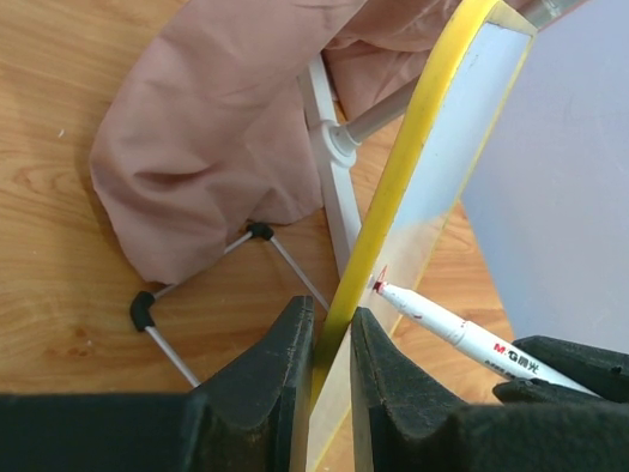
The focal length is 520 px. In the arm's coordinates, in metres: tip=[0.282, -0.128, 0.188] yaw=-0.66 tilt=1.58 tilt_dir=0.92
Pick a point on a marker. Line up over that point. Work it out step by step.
Marker: at (478, 343)
Spot straight below the gripper: (52, 453)
Offset right in the image ≈ 0.037 m
Offset up in the image ≈ -0.003 m
Image right, in the arm's axes = (cos(yaw), sin(yaw)) = (cos(-0.66), sin(-0.66)) = (0.790, -0.613)
Image up, in the arm's axes = (-sin(yaw), cos(yaw)) = (0.613, 0.790)
Move = offset right * image right + offset up * image up = 0.037 * (0.790, -0.613) + (-0.003) * (0.613, 0.790) = (0.027, -0.025) m
Target = tip + move = (0.282, -0.128) + (0.027, -0.025) = (0.309, -0.153) m
Length of the move = sqrt(0.027^2 + (-0.025)^2) = 0.037 m
Already lined up (within 0.02 m)? 0.037 >= 0.02, so no
